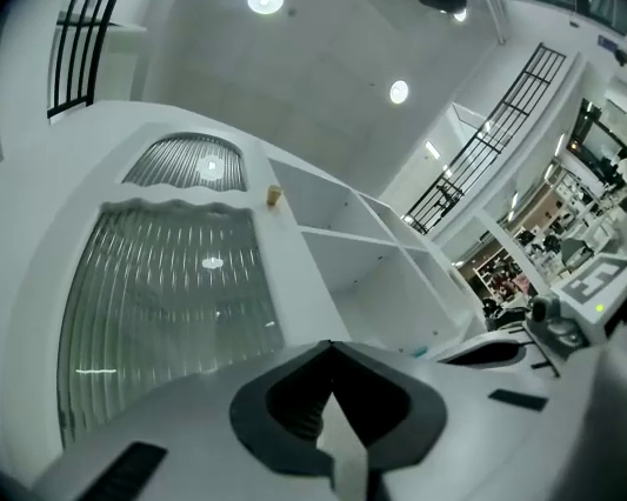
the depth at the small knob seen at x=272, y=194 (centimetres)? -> 22.1 centimetres.
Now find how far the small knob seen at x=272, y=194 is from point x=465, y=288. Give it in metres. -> 2.068 metres.
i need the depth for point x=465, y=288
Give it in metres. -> 1.439 metres.
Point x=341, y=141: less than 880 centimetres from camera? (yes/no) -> Yes.
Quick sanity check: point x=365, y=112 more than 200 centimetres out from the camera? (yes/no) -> Yes.
